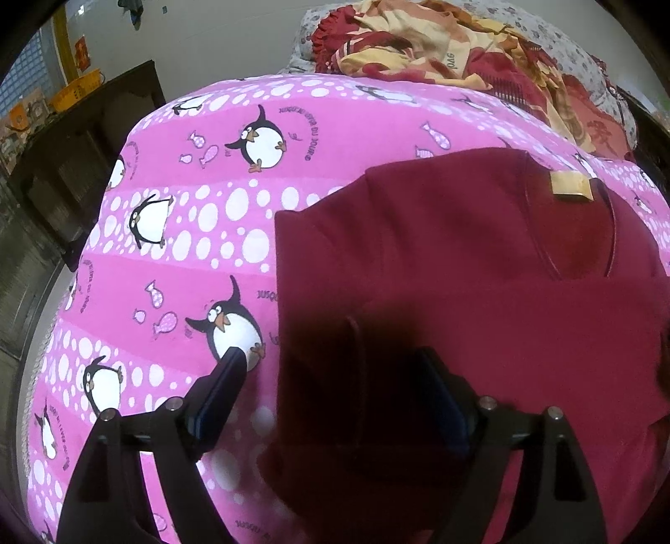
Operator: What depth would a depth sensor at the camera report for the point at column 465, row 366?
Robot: 112 mm.
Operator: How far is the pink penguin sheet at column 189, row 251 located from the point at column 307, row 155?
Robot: 108 mm.
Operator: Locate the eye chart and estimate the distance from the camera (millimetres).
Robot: Can't see any eye chart.
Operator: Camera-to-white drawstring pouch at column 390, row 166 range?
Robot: Can't see any white drawstring pouch.
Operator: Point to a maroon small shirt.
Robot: column 482, row 272
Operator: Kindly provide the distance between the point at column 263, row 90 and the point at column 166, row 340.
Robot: 216 mm.
